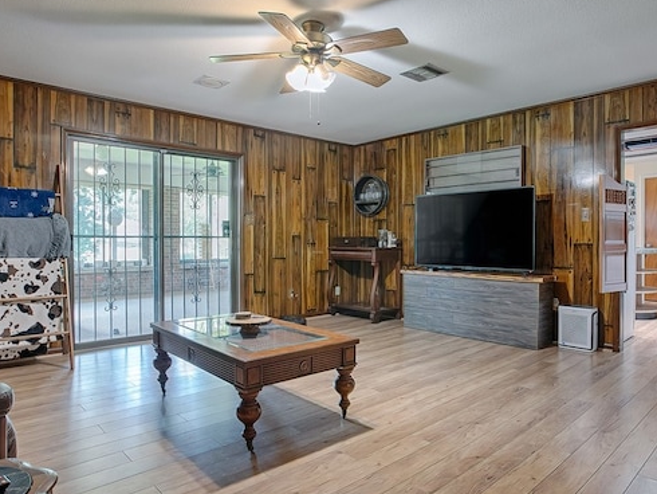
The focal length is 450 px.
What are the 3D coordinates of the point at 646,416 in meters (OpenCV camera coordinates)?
(1.95, 1.04, 2.69)

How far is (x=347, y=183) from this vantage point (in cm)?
686

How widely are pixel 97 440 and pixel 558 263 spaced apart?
443 centimetres

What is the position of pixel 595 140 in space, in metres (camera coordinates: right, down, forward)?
(2.64, -1.05, 4.42)

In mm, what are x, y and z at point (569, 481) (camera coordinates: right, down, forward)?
(1094, 1063, 1996)

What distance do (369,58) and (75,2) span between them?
2011 millimetres

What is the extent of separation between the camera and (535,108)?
4845 mm

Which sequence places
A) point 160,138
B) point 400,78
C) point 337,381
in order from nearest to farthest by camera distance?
point 337,381 < point 400,78 < point 160,138

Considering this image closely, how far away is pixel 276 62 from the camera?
370 cm

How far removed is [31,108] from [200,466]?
148 inches

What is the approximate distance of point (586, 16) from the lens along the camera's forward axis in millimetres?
2861

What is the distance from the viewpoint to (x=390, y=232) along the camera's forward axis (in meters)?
6.34

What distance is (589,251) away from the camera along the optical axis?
14.8ft

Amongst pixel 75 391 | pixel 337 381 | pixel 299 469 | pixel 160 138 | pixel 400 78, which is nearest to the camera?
pixel 299 469

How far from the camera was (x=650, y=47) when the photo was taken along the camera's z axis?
3.30m

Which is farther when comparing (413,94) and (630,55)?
(413,94)

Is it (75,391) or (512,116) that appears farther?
(512,116)

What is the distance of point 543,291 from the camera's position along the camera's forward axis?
455 cm

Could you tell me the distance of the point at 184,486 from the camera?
2.01m

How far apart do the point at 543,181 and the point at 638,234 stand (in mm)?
4667

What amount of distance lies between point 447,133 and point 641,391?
3.62 metres

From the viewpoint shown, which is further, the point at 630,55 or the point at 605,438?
the point at 630,55

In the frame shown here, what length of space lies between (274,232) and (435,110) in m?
2.50
